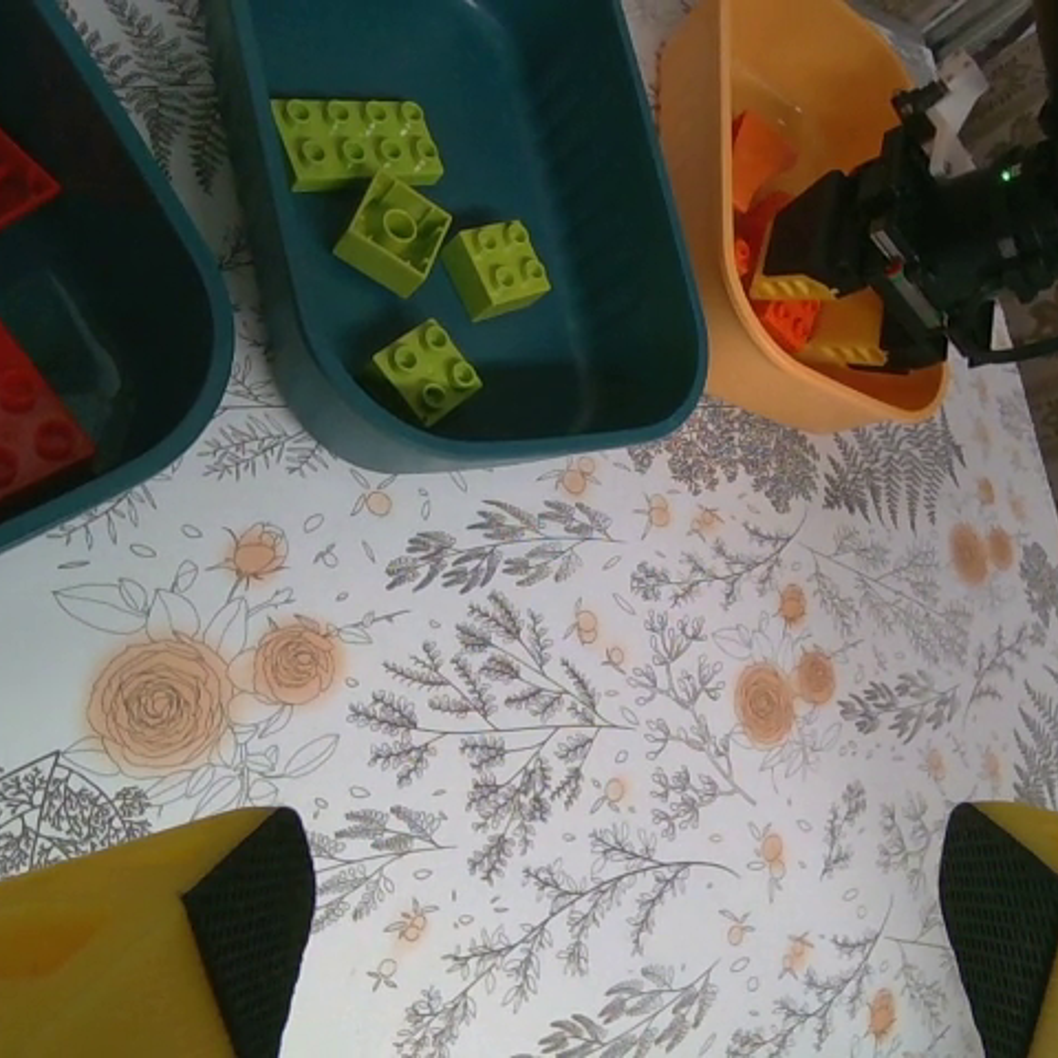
Input: Give your best guess for how wide the green lego near x=497, y=270 is.
Output: Approx. 36 millimetres
Input: So how far away from us is the green lego near x=497, y=270 in this picture?
Output: Approx. 340 millimetres
Input: Of the two, the separate orange lego near x=765, y=155 and the green brick near x=422, y=362, which is closest to the camera?
Output: The green brick
